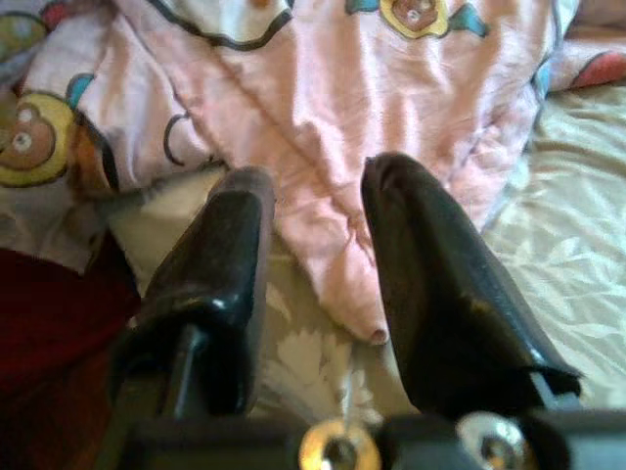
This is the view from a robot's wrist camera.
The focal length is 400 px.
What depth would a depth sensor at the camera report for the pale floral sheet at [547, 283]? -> About 294 millimeters
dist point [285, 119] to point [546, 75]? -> About 266 millimeters
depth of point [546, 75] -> About 382 millimeters
